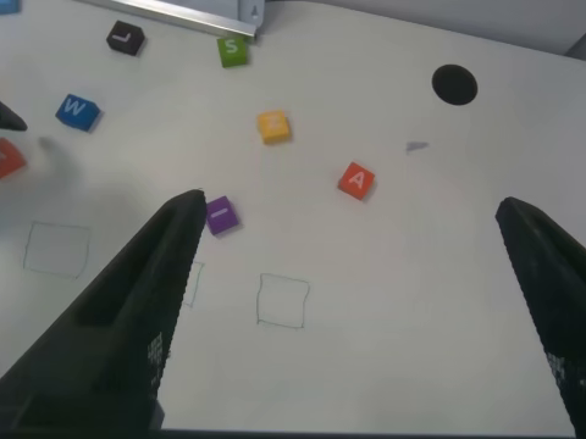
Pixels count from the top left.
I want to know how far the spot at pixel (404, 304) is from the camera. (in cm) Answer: 40.4 cm
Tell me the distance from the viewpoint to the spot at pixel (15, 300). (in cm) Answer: 39.2 cm
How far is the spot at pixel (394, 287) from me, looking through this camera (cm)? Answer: 40.9 cm
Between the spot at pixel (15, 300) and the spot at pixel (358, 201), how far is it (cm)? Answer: 35.2 cm
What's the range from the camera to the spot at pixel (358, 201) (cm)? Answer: 43.4 cm
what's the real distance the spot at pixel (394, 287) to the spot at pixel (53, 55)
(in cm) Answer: 46.2 cm
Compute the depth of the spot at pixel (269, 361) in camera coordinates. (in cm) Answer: 38.4 cm
